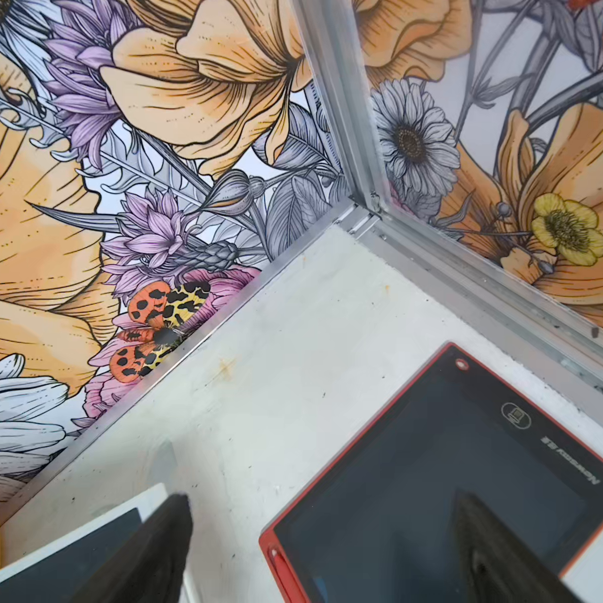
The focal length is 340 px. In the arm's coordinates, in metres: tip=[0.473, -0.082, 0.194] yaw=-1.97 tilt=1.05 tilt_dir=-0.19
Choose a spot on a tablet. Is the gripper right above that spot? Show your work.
Tablet: at (359, 541)
Going straight down, the gripper lands at: (414, 527)
Offset right in the image: about -0.042 m
Offset up in the image: about -0.008 m
Image right, in the arm's axes = (cos(yaw), sin(yaw)) = (cos(-1.97), sin(-1.97)) = (-0.389, -0.921)
Image up, in the arm's axes = (-sin(yaw), cos(yaw)) = (0.921, -0.389)
Move = offset right * image right + offset up * image up = -0.042 * (-0.389, -0.921) + (-0.008) * (0.921, -0.389) = (0.009, 0.042) m
Goal = tip + move = (0.473, -0.082) + (0.009, 0.042) = (0.482, -0.040) m
Length of the move = sqrt(0.009^2 + 0.042^2) = 0.043 m
Lined up (within 0.02 m)? 0.043 >= 0.02, so no
